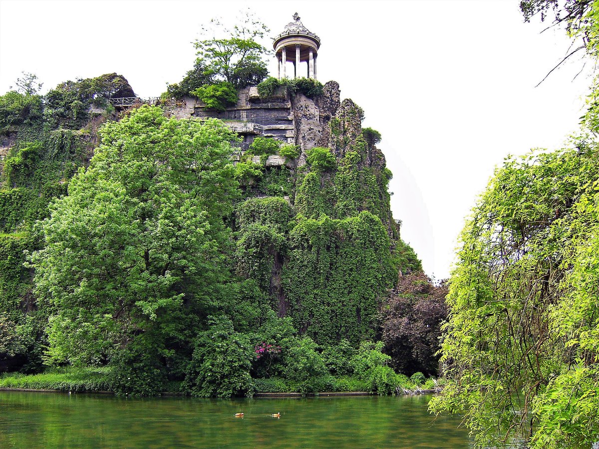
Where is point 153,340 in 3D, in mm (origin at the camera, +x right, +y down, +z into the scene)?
(-6631, 5293, 23984)

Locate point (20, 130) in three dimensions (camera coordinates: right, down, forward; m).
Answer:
(-20.09, -6.75, 38.06)

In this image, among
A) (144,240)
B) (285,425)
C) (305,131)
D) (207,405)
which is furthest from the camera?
(305,131)

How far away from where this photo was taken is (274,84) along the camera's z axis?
38406 mm

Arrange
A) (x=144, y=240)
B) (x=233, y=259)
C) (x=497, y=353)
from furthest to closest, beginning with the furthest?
(x=233, y=259) > (x=144, y=240) > (x=497, y=353)

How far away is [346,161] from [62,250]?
19095mm

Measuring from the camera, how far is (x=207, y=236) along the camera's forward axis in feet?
84.3

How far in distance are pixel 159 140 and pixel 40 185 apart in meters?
13.7

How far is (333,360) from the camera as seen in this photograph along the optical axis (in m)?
27.6

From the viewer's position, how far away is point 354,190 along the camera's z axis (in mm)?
34094

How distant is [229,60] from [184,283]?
2190cm

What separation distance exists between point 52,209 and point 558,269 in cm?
2687

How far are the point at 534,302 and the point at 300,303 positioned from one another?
2189 cm

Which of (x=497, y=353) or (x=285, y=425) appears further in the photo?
(x=285, y=425)

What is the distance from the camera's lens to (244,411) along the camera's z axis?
716 inches

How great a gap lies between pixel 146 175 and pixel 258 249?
7.44 m

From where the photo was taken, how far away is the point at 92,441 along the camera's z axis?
463 inches

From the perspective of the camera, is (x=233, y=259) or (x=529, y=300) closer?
(x=529, y=300)

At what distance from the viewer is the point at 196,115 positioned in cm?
3841

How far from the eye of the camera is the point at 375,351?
1076 inches

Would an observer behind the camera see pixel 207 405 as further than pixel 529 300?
Yes

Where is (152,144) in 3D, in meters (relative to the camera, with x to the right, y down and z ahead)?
(-7.27, -3.95, 26.20)

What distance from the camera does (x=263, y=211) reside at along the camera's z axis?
104ft
